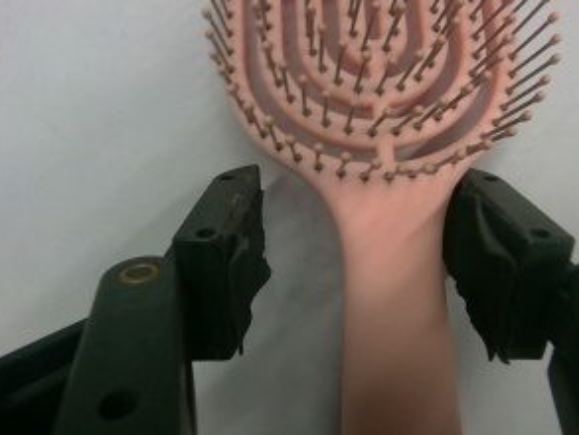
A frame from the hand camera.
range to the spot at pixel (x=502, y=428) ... 4.0 inches.
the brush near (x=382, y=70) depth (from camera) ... 3.3 inches.
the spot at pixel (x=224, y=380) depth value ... 4.3 inches.
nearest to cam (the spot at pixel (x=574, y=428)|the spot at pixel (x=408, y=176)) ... The spot at pixel (x=574, y=428).
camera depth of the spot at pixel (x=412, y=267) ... 3.2 inches.
